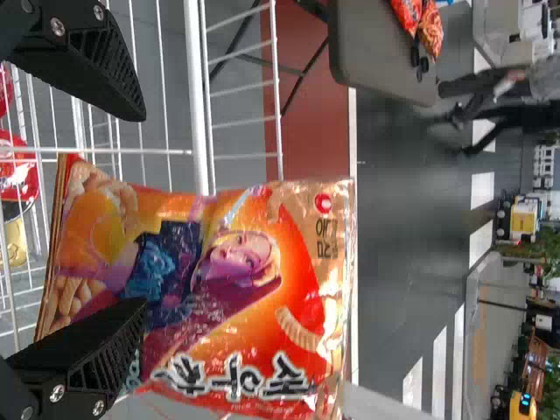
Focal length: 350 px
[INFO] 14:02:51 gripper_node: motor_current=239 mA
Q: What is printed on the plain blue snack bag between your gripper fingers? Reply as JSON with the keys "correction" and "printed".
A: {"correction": "the bag is mostly orange and red, not plain blue", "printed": "a person, pictures of snacks and Korean lettering"}
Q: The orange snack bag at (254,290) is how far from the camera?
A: 20 centimeters from the camera.
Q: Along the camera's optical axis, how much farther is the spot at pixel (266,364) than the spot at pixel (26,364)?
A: Roughly 10 centimeters.
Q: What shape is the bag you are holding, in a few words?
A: Roughly rectangular, like a pillow
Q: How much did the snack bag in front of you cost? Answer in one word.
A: Unknown
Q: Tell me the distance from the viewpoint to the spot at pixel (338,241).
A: Estimated at 22 centimeters.
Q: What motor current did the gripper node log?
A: The gripper node logged a motor current of 239 mA.
